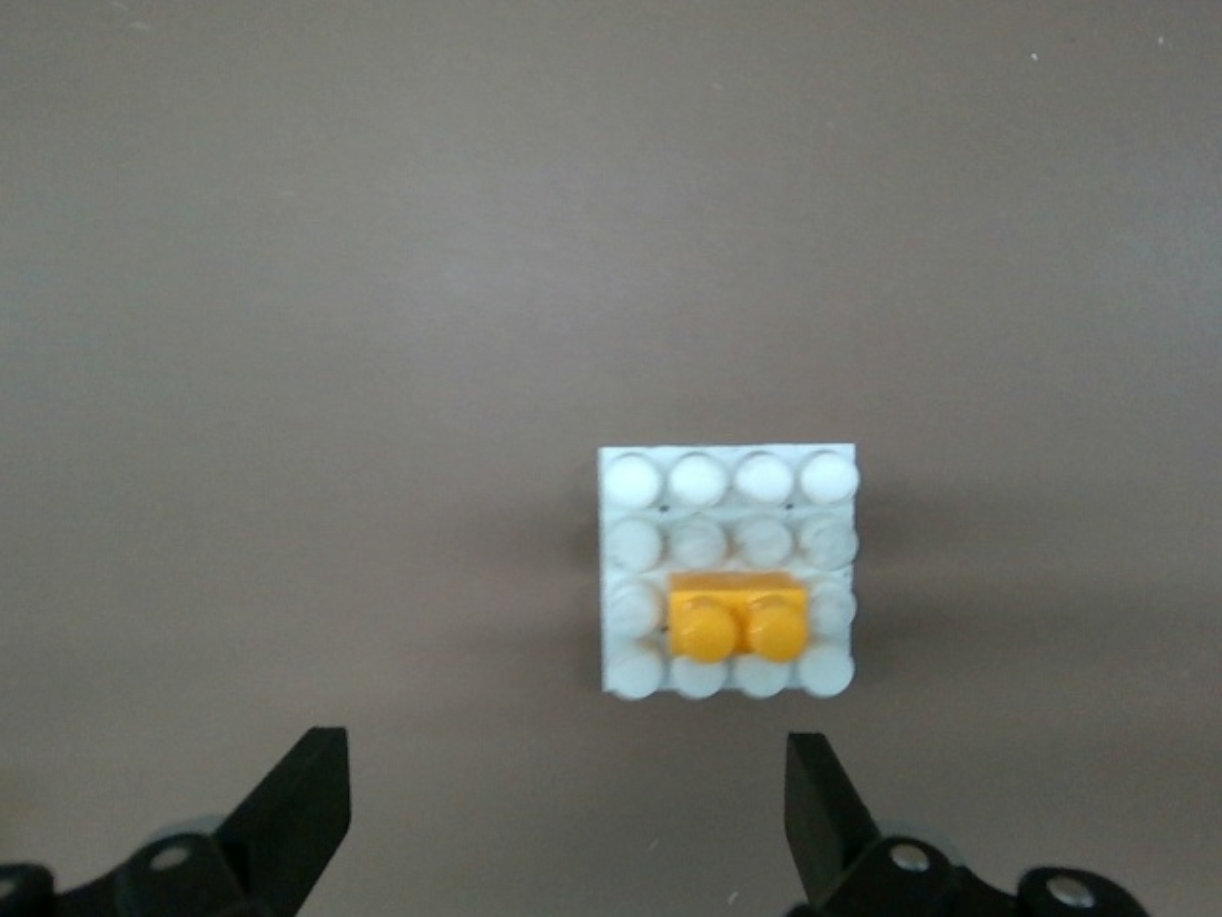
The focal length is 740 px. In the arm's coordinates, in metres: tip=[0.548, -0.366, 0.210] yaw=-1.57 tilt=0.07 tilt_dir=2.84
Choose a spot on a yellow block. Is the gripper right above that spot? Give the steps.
Yellow block: pixel (722, 616)
Where the gripper would land: (604, 528)
Offset right in the image ≈ 0.053 m
Offset up in the image ≈ -0.032 m
Image right, in the arm's axes = (cos(yaw), sin(yaw)) = (cos(-1.57), sin(-1.57)) = (0.001, -1.000)
Image up, in the arm's axes = (-sin(yaw), cos(yaw)) = (1.000, 0.001)
Move = offset right × image right + offset up × image up = 0.053 × (0.001, -1.000) + (-0.032) × (1.000, 0.001) = (-0.032, -0.053) m
New position = tip + move = (0.548, -0.366) + (-0.032, -0.053) = (0.516, -0.419) m
Length of the move = √((-0.032)² + (-0.053)²) = 0.062 m
Lined up (within 0.02 m)? 0.062 ≥ 0.02, so no
